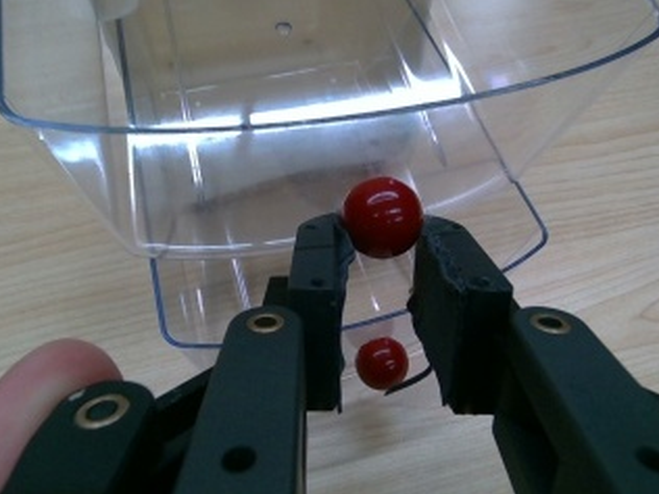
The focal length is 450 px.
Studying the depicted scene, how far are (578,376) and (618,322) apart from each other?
163 mm

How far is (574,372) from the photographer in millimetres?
61

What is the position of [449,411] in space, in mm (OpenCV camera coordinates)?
(45, 62, 170)

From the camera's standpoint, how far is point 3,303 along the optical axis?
0.200 metres

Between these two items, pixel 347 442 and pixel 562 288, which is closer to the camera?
pixel 347 442

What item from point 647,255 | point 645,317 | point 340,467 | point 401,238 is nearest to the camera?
point 401,238

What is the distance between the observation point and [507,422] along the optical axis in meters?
0.074

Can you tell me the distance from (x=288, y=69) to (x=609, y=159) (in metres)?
0.216

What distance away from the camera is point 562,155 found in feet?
0.869

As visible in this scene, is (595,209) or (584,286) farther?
(595,209)

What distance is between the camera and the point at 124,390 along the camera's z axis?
0.062 m

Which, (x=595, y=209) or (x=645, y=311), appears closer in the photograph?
(x=645, y=311)

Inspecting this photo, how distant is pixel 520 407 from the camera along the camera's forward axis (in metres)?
0.071

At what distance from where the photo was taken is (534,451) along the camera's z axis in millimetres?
67

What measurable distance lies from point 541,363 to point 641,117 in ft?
0.992

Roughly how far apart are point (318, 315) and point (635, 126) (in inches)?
11.72

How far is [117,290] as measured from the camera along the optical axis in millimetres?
204

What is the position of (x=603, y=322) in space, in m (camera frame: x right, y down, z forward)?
(0.119, 0.033, 0.194)

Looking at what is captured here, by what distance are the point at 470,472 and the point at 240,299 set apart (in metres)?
0.113

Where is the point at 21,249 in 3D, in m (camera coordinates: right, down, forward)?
(-0.150, 0.001, 0.220)

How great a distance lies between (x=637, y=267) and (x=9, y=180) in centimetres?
33.1

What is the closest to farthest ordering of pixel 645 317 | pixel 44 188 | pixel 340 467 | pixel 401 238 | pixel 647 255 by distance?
pixel 401 238
pixel 340 467
pixel 645 317
pixel 647 255
pixel 44 188

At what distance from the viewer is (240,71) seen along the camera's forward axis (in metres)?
0.319
